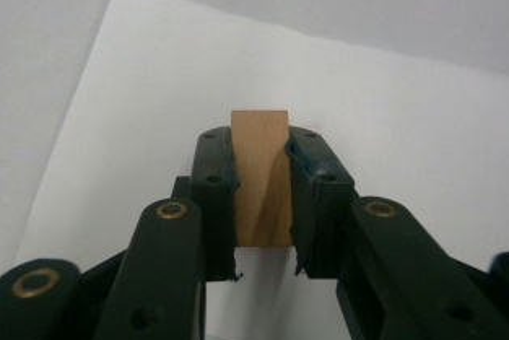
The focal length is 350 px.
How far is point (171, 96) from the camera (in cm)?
11.8
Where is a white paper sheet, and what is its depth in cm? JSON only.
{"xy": [441, 130], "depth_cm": 11.5}
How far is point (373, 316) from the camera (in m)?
0.072
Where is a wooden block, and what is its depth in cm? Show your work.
Location: (259, 127)
Edges: (259, 112), (264, 247)
Apparent size = √((264 - 259)² + (247 - 112)²) = 135 px
Real size ≈ 3.8 cm
Distance from the camera = focal length × real size / apparent size = 350 × 3.8 / 135 = 9.9 cm
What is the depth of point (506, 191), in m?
0.111
